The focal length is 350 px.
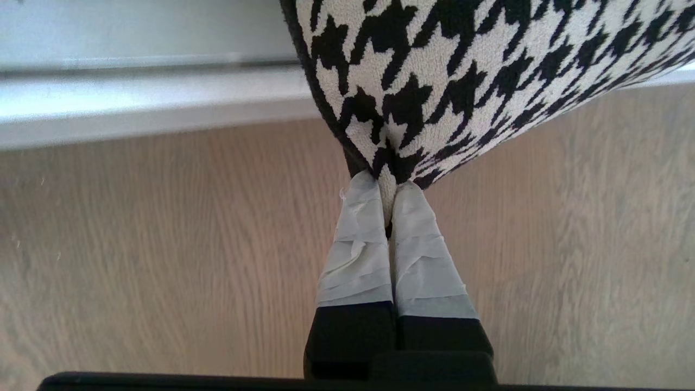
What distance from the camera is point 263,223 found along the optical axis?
0.29 meters

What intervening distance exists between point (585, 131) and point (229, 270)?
16.57 inches

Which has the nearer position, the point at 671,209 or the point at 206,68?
the point at 206,68

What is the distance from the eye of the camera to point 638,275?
0.53 metres

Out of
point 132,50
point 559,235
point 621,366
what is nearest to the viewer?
point 132,50

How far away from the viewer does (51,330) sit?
252 mm

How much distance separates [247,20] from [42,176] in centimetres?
17.2

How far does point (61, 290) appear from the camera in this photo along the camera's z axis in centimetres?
24.8

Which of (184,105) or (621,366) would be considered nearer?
(184,105)

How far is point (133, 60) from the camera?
0.576 feet

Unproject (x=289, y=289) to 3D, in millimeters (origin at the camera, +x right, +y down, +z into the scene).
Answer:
(-53, 80, 316)

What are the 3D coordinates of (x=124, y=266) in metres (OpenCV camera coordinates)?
(-0.166, 0.049, 0.260)

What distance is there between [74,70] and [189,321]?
202 mm

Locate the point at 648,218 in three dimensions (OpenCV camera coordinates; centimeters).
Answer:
(43.7, 2.6, 50.6)

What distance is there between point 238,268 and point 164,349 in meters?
0.09

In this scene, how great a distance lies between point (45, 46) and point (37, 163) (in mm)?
100

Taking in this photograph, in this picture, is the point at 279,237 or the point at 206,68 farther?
the point at 279,237

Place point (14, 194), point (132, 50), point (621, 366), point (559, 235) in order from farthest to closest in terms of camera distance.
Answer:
point (621, 366), point (559, 235), point (14, 194), point (132, 50)

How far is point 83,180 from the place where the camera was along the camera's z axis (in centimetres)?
23.7

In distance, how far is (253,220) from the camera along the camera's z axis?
28.8 centimetres

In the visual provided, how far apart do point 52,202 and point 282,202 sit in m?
0.15

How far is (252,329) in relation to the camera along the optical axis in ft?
1.02

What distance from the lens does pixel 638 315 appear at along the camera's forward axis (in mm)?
560
